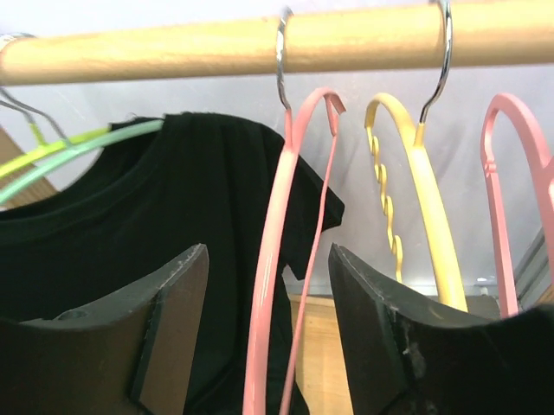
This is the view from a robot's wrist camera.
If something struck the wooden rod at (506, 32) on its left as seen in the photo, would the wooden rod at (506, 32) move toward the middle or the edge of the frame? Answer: The edge
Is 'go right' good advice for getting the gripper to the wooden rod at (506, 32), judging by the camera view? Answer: Yes
